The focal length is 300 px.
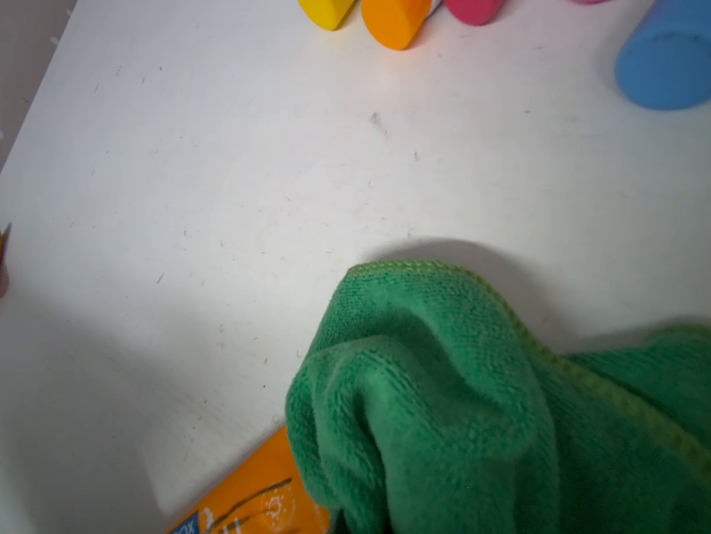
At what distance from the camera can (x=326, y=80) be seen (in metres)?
0.16

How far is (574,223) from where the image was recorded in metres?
0.10

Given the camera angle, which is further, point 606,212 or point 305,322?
point 305,322

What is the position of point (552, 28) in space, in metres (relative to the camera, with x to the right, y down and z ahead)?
(0.077, -0.086, 0.112)

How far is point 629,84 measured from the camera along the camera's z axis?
9.1 centimetres

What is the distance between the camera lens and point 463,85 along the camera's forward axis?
0.405ft

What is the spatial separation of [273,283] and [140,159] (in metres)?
0.17

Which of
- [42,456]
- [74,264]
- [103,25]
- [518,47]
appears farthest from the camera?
[103,25]

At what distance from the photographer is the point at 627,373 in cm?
7.6

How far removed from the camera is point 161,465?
15.3cm

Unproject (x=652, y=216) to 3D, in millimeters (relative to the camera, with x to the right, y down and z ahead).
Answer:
(90, -14, 87)

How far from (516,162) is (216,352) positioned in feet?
0.51

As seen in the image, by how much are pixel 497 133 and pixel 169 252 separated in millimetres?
191

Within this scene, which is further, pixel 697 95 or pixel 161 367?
pixel 161 367

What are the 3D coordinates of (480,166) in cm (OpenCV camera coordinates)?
(4.9, -3.6, 11.3)

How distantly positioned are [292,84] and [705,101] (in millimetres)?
172

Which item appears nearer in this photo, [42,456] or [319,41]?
[319,41]

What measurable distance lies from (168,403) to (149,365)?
2.8 centimetres

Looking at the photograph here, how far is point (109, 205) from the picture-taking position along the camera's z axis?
0.24 metres

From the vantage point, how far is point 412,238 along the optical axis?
0.12 meters

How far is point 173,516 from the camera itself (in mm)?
143

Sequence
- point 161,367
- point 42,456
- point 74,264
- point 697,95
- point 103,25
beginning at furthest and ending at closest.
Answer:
point 103,25
point 74,264
point 42,456
point 161,367
point 697,95

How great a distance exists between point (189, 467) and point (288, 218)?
12.1 cm
